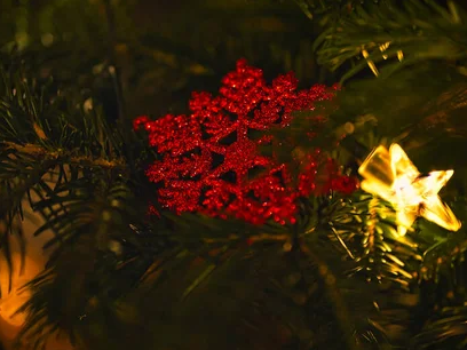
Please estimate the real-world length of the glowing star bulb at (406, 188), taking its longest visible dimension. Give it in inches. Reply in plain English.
Physically, the glowing star bulb at (406, 188) is about 1.8 inches in length.
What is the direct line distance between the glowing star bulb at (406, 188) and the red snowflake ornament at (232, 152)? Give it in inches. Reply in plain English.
From the glowing star bulb at (406, 188) to the red snowflake ornament at (232, 152) it is 2.9 inches.
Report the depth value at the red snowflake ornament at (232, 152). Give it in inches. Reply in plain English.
Looking through the camera, the red snowflake ornament at (232, 152) is about 14.9 inches away.
